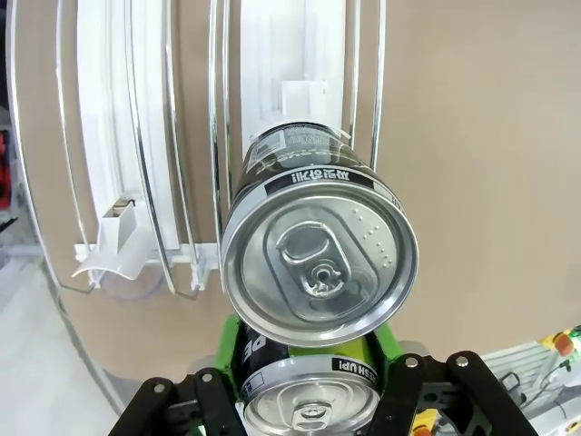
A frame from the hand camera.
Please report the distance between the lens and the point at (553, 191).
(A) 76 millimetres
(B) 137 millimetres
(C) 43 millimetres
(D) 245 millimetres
D

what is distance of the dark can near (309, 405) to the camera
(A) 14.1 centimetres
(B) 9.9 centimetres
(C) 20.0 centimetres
B

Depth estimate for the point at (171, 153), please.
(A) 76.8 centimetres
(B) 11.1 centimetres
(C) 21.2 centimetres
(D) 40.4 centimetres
C

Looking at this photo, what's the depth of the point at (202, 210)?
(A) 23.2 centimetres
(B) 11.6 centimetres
A

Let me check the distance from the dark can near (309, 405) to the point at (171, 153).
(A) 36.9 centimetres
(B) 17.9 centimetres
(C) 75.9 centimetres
B

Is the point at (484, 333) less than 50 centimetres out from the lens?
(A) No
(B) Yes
B

